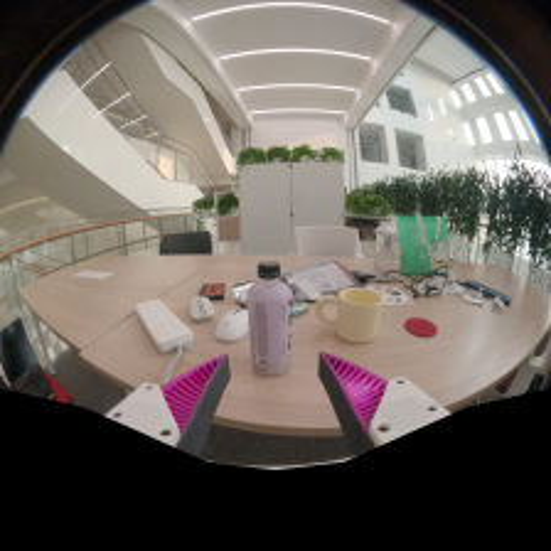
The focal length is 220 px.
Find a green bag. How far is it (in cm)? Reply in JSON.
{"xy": [424, 239], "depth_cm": 74.9}
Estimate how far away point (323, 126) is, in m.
6.506
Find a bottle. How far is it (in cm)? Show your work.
Pixel: (269, 301)
Edge pixels: (249, 317), (291, 317)
Size in pixels = 291 − 249 = 42 px
Actual size ≈ 5.7 cm
Distance from the camera = focal length × actual size / size in pixels = 220 × 5.7 / 42 = 29.9 cm
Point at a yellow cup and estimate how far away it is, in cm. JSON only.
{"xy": [357, 318], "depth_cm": 37.4}
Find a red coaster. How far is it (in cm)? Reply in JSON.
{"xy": [416, 325], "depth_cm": 42.0}
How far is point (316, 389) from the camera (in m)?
0.279
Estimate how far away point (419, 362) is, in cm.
29.9
